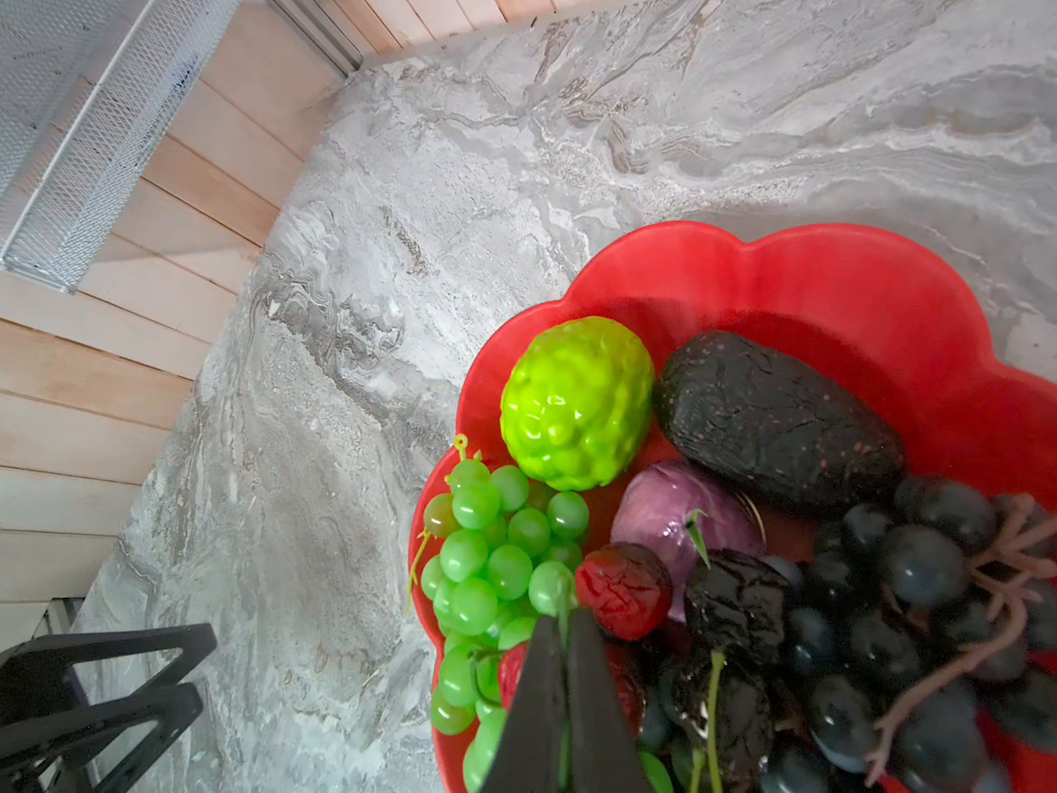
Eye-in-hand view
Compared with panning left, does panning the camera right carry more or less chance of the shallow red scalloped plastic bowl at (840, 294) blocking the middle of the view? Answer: More
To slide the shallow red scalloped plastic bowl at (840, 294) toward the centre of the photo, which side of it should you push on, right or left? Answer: Right
